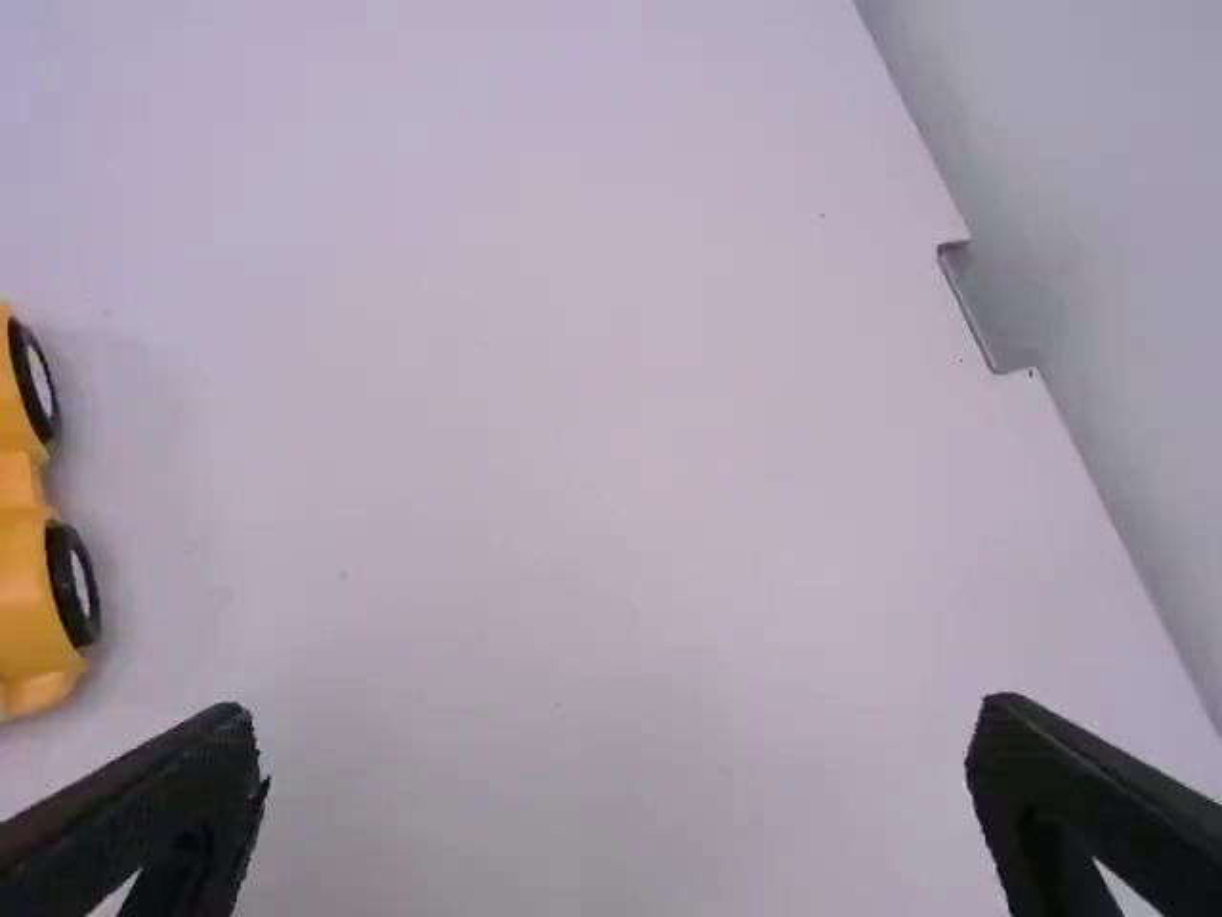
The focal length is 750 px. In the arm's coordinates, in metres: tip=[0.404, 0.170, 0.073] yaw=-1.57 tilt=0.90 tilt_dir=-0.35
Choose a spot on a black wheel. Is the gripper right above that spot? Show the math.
Black wheel: at (73, 587)
Spot straight below the gripper: (445, 753)
Error right in the picture ≈ -0.084 m
Error up in the picture ≈ 0.032 m
Picture right, in the arm's axes = (cos(yaw), sin(yaw)) = (cos(-1.57), sin(-1.57)) = (0.001, -1.000)
Picture up, in the arm's axes = (-sin(yaw), cos(yaw)) = (1.000, 0.001)
Move = error right × picture right + error up × picture up = -0.084 × (0.001, -1.000) + 0.032 × (1.000, 0.001) = (0.032, 0.084) m
New position = tip + move = (0.404, 0.170) + (0.032, 0.084) = (0.436, 0.254) m
Length of the move = √(0.032² + 0.084²) = 0.090 m
Lined up (within 0.02 m)? 0.090 ≥ 0.02, so no
